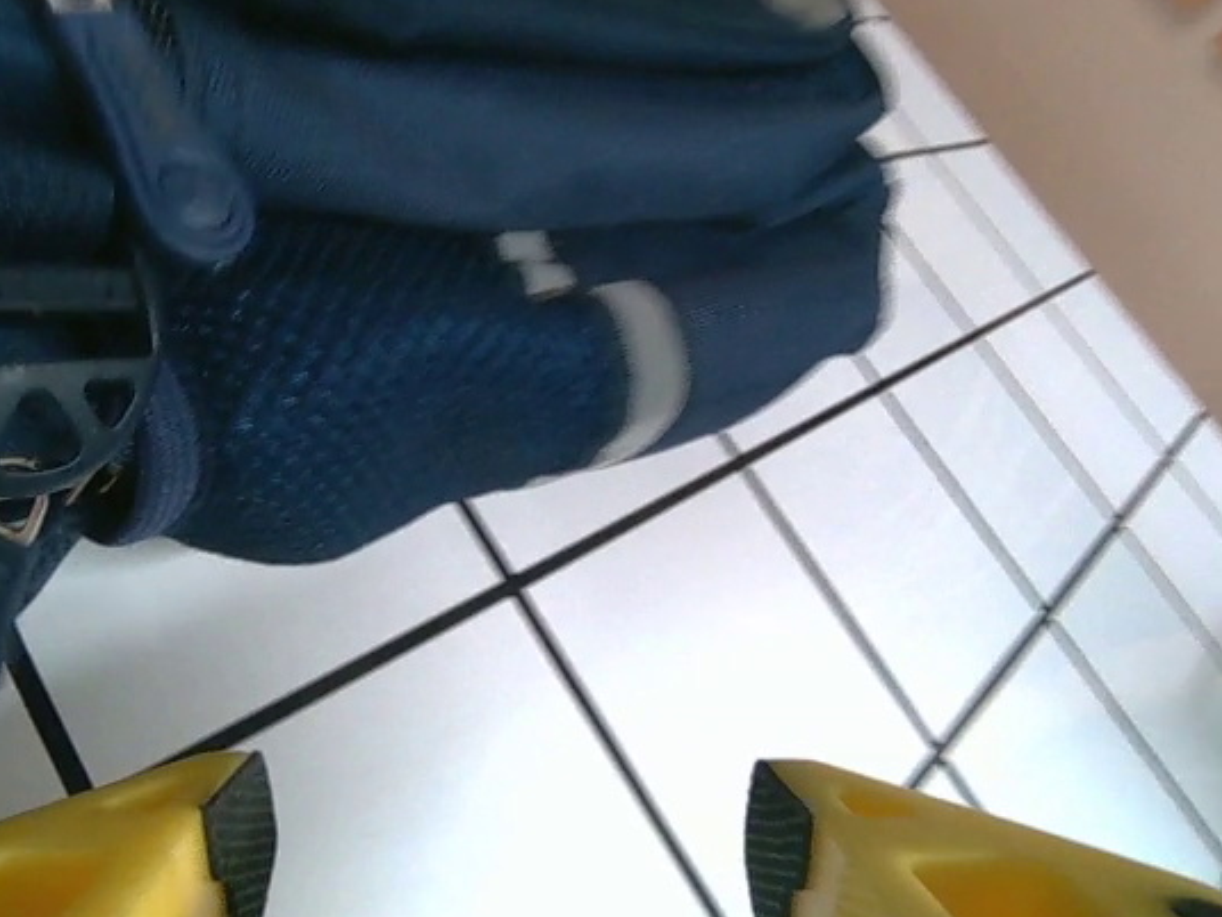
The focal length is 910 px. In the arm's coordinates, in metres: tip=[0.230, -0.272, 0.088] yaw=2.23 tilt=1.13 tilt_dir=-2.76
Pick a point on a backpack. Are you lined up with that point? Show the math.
Backpack: pixel (238, 240)
Where the gripper would land if lowered vertically: (267, 909)
Error right in the image ≈ -0.040 m
Error up in the image ≈ 0.053 m
Image right, in the arm's axes = (cos(yaw), sin(yaw)) = (cos(2.23), sin(2.23)) = (-0.612, 0.790)
Image up, in the arm's axes = (-sin(yaw), cos(yaw)) = (-0.790, -0.612)
Move = error right · image right + error up · image up = -0.040 · (-0.612, 0.790) + 0.053 · (-0.790, -0.612) = (-0.017, -0.064) m
Goal = tip + move = (0.230, -0.272) + (-0.017, -0.064) = (0.213, -0.336) m
Distance to move = √((-0.017)² + (-0.064)²) = 0.066 m
Lined up (within 0.02 m)? 0.066 ≥ 0.02, so no
